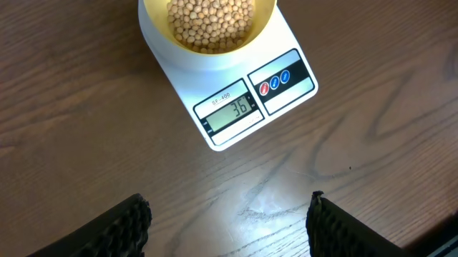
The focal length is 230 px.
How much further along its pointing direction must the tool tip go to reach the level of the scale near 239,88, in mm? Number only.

191

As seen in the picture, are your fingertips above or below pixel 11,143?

below

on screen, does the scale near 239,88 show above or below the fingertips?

above

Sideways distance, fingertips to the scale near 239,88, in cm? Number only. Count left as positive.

-1.0

